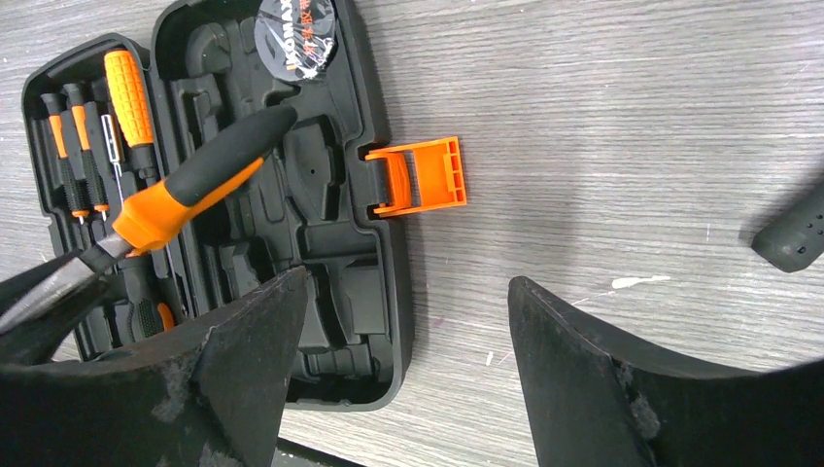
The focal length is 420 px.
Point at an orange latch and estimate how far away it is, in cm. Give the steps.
Pixel: (436, 155)
Edge pixels: (411, 144), (421, 211)
Apparent size = √((421 - 411)² + (211 - 144)²) = 68 px
Actual size ≈ 3.7 cm
Depth = focal length · actual size / apparent size = 420 · 3.7 / 68 = 22.9 cm
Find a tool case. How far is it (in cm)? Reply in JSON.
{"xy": [298, 219], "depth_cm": 26.2}
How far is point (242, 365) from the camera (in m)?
0.096
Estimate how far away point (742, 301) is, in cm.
18.9
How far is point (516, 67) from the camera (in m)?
0.212
